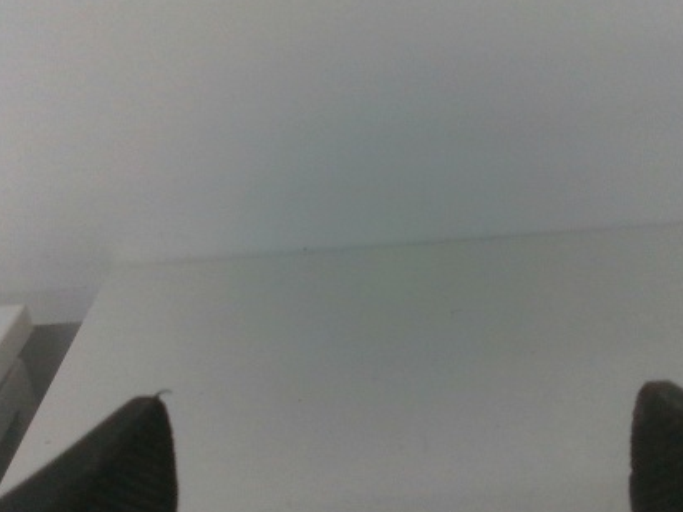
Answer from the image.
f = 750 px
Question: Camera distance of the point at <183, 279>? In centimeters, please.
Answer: 65.1

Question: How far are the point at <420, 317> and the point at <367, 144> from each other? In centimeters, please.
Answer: 15.5

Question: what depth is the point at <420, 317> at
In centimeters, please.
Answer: 56.8

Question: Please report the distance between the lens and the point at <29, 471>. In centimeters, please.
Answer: 46.0

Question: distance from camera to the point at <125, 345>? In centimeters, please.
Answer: 57.1

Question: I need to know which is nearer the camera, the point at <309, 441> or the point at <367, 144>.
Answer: point at <309, 441>

